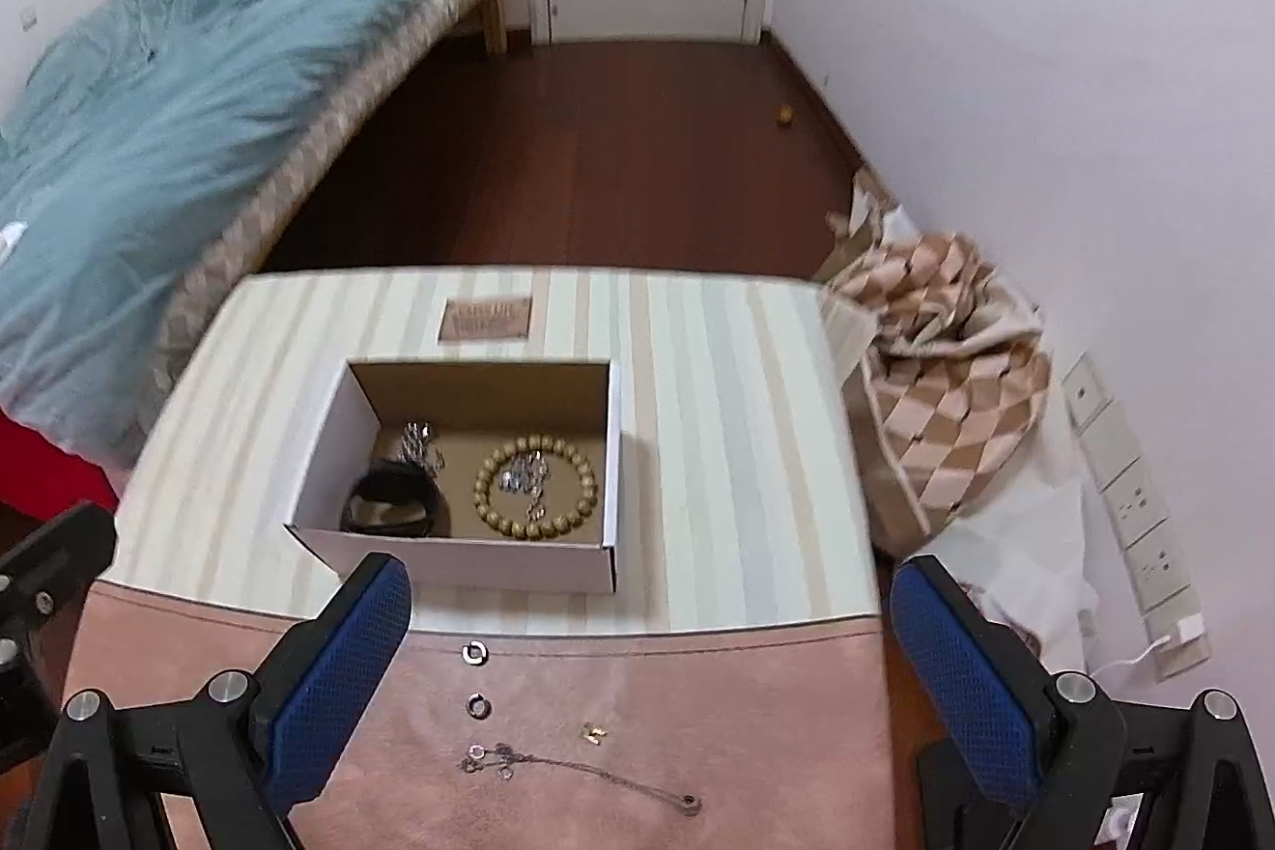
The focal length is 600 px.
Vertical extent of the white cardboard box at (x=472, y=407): 7 cm
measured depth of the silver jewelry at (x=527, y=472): 38 cm
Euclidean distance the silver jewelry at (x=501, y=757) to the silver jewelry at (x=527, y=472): 18 cm
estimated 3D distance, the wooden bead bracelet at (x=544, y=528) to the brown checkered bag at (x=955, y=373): 63 cm
